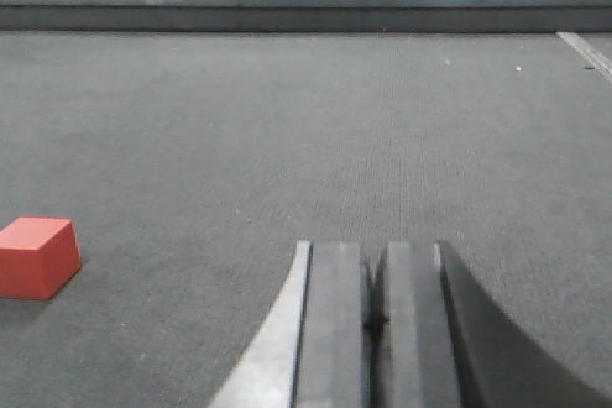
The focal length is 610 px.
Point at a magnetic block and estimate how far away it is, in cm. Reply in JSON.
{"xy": [34, 257], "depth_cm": 35.1}
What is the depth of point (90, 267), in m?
0.392
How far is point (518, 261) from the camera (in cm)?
39.1
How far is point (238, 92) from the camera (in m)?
0.724
